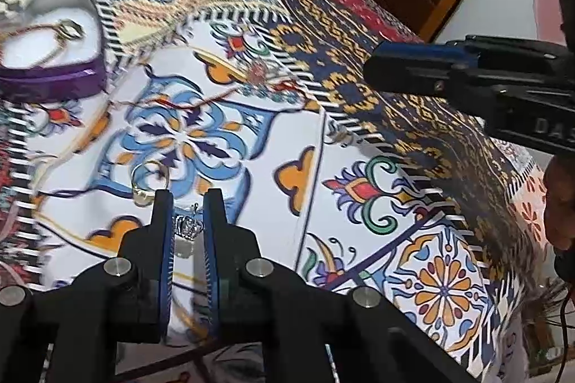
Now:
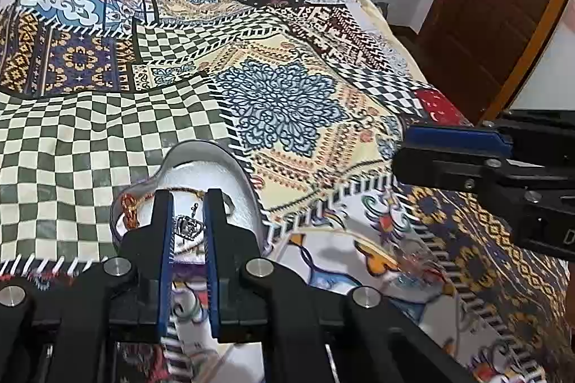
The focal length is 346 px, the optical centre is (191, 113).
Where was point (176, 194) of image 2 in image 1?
[38, 30]
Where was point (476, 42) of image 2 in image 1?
out of view
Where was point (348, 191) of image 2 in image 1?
[197, 19]
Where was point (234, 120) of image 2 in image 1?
out of view
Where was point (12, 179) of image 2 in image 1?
out of view
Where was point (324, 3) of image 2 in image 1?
out of view
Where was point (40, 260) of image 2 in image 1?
out of view
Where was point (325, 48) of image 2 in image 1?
out of view
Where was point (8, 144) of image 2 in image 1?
out of view
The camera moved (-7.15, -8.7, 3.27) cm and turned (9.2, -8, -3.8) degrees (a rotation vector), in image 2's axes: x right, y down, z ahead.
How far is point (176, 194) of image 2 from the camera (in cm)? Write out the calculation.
Same point in image 1: (38, 30)
Lens distortion: too large to triangulate
Estimated depth ≈ 23.6 cm
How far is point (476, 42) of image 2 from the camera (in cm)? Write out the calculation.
Same point in image 1: out of view, so can't triangulate
Estimated depth ≈ 139.6 cm
